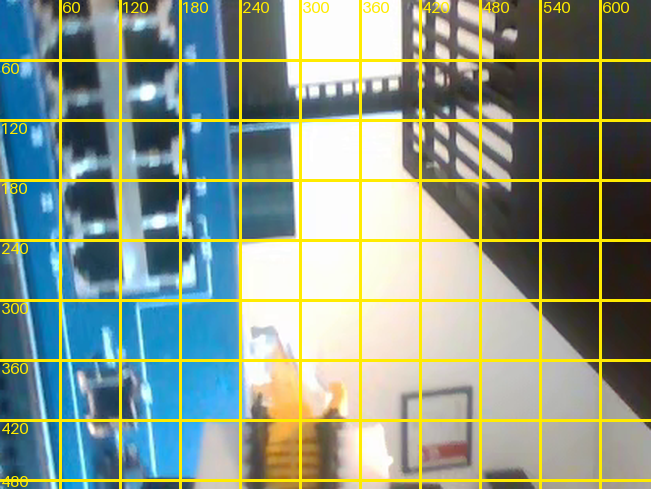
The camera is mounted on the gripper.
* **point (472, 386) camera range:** 4.5m
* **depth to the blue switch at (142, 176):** 0.2m
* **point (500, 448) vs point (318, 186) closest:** point (318, 186)
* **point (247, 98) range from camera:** 1.0m
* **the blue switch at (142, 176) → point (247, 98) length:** 0.8m
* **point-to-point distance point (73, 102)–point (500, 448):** 4.7m
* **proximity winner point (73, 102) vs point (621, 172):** point (73, 102)
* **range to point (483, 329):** 4.3m
